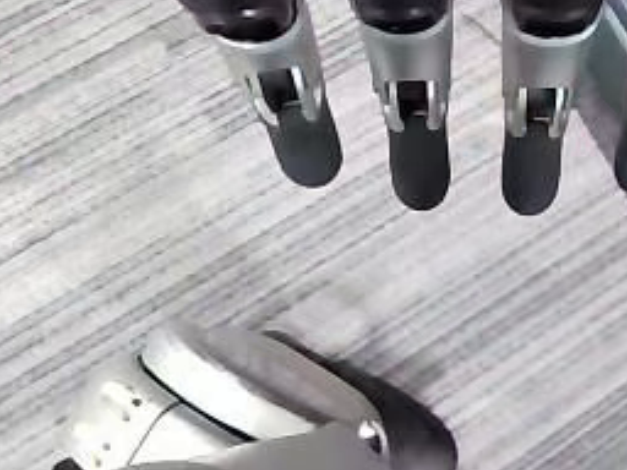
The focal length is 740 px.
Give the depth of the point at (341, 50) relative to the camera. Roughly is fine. About 637 mm
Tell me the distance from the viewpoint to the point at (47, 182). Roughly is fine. About 627 mm
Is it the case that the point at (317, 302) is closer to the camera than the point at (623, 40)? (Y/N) N
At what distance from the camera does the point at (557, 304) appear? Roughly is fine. About 582 mm
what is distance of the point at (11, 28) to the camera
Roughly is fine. About 652 mm
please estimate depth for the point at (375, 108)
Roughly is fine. About 626 mm
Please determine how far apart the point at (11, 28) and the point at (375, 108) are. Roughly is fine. About 265 mm
